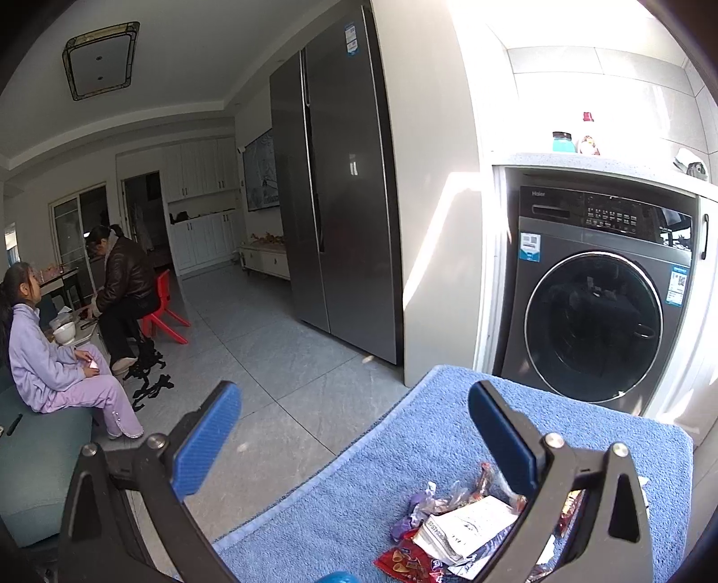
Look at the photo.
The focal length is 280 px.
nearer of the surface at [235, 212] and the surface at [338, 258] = The surface at [338, 258]
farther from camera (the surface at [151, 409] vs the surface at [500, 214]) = The surface at [151, 409]
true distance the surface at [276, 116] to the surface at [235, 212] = 3.23m
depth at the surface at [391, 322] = 1.20m
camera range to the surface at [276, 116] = 1.36m
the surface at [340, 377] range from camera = 1.30m
